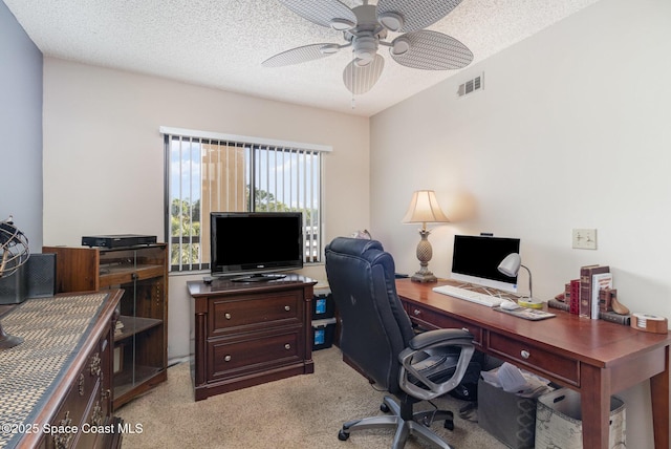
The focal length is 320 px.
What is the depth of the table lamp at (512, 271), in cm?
185.7
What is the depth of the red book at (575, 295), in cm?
177.5
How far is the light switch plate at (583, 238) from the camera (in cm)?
188.2
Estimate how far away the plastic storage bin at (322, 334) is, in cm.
317.4
